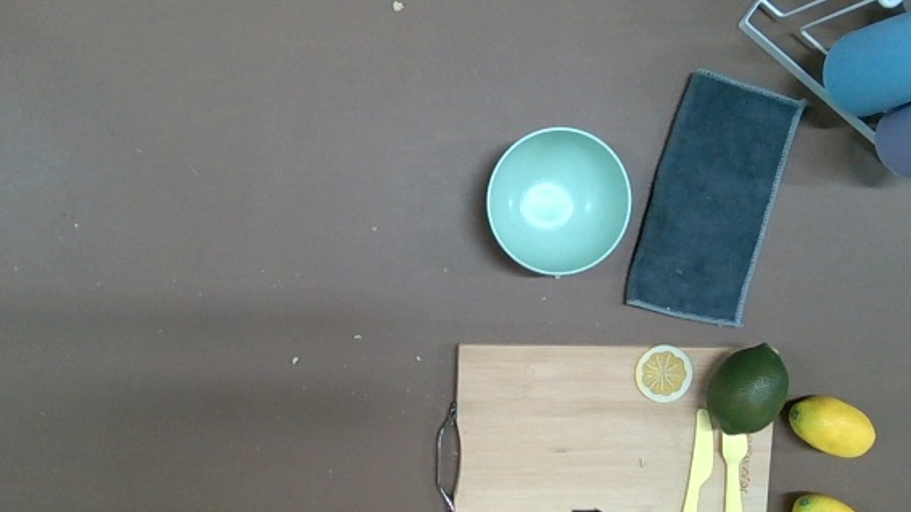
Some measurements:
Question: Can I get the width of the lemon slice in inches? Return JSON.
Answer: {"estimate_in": 2.2}

